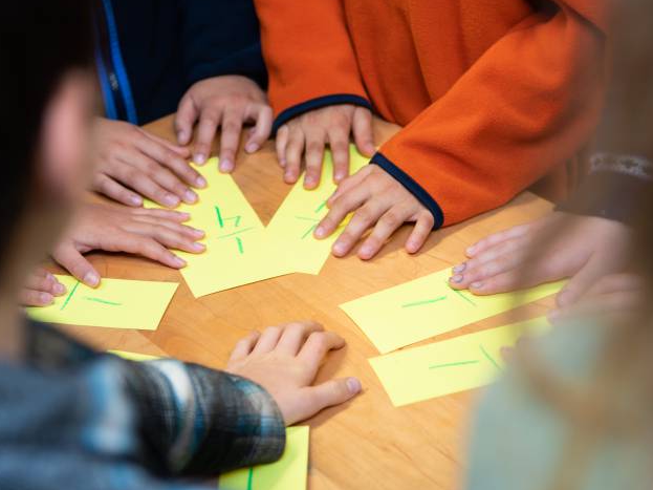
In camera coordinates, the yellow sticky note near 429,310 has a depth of 102.5 cm.
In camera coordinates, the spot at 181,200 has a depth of 116.4 cm.
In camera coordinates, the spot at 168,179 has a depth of 117.4 cm.
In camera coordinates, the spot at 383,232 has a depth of 109.3 cm.
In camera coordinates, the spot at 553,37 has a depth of 113.5 cm.
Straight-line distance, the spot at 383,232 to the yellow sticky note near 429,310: 9.5 cm.
